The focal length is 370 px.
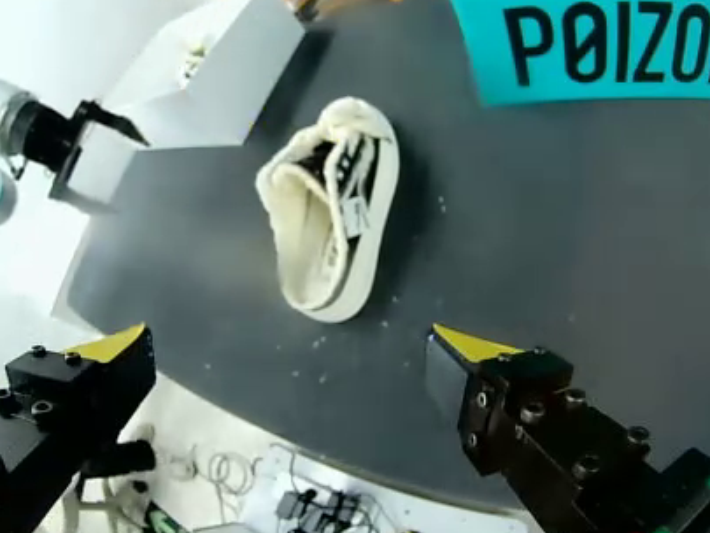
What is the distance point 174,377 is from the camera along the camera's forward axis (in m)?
0.425

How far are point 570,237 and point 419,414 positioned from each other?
0.201 meters

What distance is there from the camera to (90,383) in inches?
2.70

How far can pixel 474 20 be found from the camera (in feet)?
0.917

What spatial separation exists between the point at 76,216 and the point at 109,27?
3.175 feet

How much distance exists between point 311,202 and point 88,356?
1.009ft

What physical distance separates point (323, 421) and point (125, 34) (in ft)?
6.194

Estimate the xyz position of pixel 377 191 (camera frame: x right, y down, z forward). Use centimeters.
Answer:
(2.4, -7.5, 37.1)

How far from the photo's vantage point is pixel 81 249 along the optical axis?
97.7 centimetres

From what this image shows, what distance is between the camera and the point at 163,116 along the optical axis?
525 mm

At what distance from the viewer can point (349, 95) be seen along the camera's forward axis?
1.594 ft

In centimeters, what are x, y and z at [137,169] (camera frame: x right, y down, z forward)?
(-47.5, -20.4, 69.3)

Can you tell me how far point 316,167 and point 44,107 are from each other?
1.043ft

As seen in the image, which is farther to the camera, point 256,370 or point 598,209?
point 256,370

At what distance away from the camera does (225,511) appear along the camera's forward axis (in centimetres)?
107.9

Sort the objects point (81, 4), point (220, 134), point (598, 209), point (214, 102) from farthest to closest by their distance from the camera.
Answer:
point (81, 4), point (220, 134), point (214, 102), point (598, 209)

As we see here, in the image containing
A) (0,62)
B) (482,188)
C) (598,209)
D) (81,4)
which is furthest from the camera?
(81,4)

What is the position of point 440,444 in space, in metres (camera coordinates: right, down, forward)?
(0.077, 0.151, 0.283)

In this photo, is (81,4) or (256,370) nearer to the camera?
(256,370)

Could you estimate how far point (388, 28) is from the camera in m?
0.512

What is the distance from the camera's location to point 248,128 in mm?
552

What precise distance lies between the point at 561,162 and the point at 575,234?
3.05 inches

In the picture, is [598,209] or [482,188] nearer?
[598,209]
